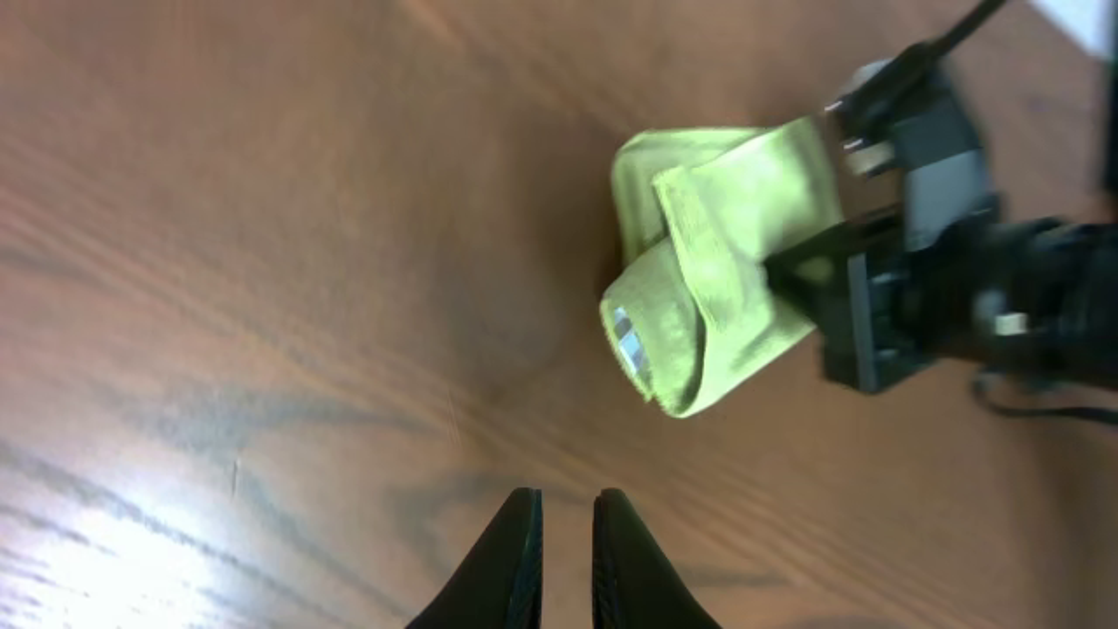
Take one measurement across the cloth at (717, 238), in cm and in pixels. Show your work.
Real size ≈ 13.8 cm
Endpoints: (709, 130), (730, 390)
Size in pixels = √((730 - 709)² + (390 - 130)²) = 261 px
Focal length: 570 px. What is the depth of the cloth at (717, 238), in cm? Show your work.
Depth = focal length · real size / size in pixels = 570 · 13.8 / 261 = 30.1 cm
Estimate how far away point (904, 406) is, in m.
0.368
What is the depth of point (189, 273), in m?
0.239
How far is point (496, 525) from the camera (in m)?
0.078
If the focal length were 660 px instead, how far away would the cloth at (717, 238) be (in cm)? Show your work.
Depth = focal length · real size / size in pixels = 660 · 13.8 / 261 = 34.9 cm
